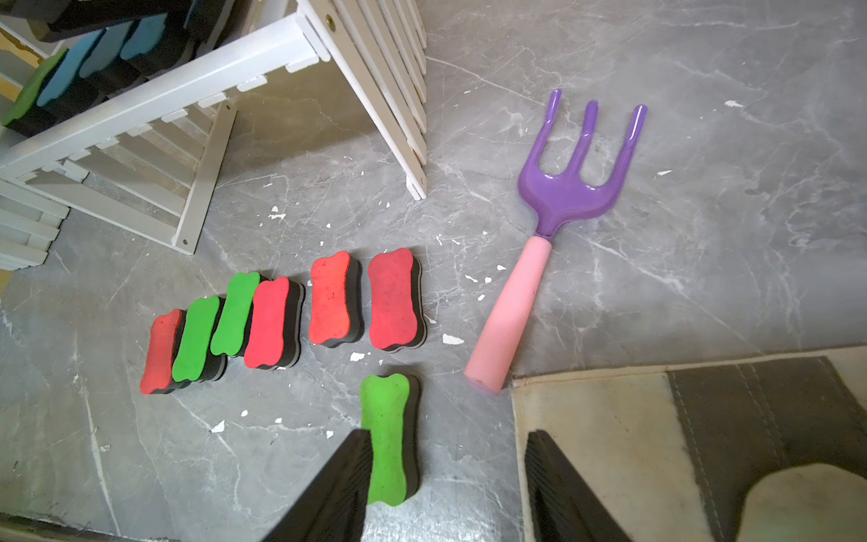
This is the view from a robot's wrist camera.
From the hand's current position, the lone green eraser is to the left.
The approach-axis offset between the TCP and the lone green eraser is 6.6 cm.
